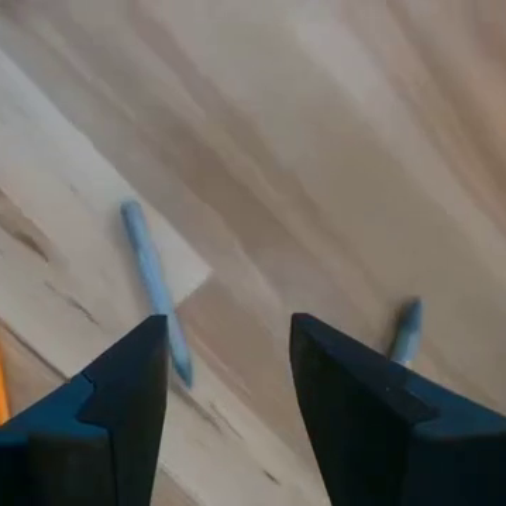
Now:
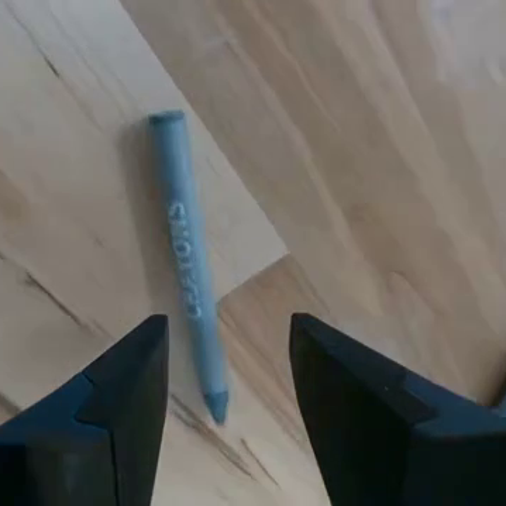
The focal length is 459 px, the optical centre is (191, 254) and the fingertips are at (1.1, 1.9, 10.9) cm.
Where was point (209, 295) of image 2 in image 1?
[165, 304]
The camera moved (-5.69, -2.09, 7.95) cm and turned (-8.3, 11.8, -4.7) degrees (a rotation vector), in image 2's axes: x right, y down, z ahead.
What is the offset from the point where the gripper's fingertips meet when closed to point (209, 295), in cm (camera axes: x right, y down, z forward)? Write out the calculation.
Same point in image 1: (165, 304)
Lens distortion: small
Corrected for the turn = (165, 304) rotated by (8.3, -11.8, 4.7) degrees = (67, 231)
Parallax in x = 67 − 209 = -142 px
Pixels from centre = 67 − 191 = -124 px
Depth = (focal length × move right − pixels from centre × move ahead) ÷ parallax = (459 × (-5.69) − (-124) × 7.95) ÷ (-142) = (-2611.71 − (-985.8)) ÷ (-142) = -1625.91 ÷ (-142) = 11.5 cm
Right of the camera = (x − centre x) × depth ÷ focal length = (209 − 191) × 11.5 ÷ 459 = 0.5 cm
Down from the camera = (y − centre y) × depth ÷ focal length = (295 − 254) × 11.5 ÷ 459 = 1.0 cm
From the fingertips = (right, down, depth) − fingertips = (0.5, 1.0, 11.5) − (1.1, 1.9, 10.9) = (-0.6, -0.9, 0.6) cm
Between the fingers? maybe
